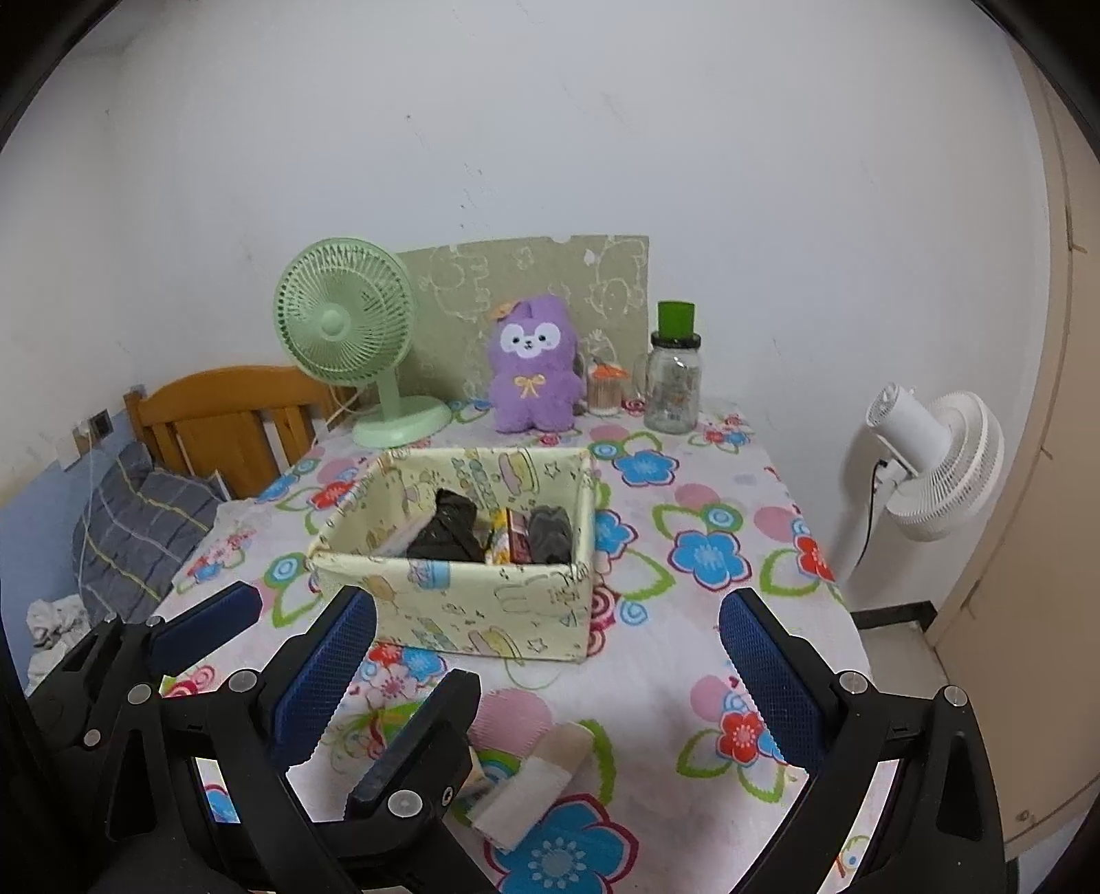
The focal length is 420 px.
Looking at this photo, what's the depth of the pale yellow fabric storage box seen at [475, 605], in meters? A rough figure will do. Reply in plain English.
In camera coordinates, the pale yellow fabric storage box seen at [475, 605] has a depth of 0.26 meters.
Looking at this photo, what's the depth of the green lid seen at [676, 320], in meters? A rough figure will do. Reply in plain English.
In camera coordinates, the green lid seen at [676, 320] has a depth of 0.52 meters.
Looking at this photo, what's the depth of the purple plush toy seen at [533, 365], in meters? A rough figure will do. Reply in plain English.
In camera coordinates, the purple plush toy seen at [533, 365] has a depth of 0.60 meters.
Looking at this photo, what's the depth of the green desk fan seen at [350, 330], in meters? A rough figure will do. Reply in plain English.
In camera coordinates, the green desk fan seen at [350, 330] has a depth of 0.49 meters.
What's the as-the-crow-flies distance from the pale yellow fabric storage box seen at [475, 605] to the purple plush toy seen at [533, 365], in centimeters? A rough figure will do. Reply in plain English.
The 3D distance between the pale yellow fabric storage box seen at [475, 605] and the purple plush toy seen at [533, 365] comes to 42 centimeters.
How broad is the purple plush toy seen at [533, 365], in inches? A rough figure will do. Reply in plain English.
In reality, the purple plush toy seen at [533, 365] is 5 inches wide.
